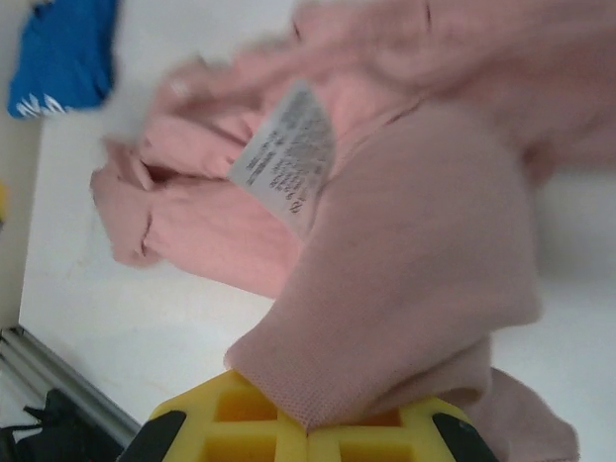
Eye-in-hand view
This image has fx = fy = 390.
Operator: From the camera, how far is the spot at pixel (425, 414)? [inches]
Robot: 2.5 inches
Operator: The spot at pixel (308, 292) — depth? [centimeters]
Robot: 7.9 centimeters
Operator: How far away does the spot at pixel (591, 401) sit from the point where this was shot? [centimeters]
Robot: 20.2 centimeters
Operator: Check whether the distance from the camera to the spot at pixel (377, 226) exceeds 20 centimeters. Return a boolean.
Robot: false
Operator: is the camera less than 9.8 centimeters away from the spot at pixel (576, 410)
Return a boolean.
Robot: false
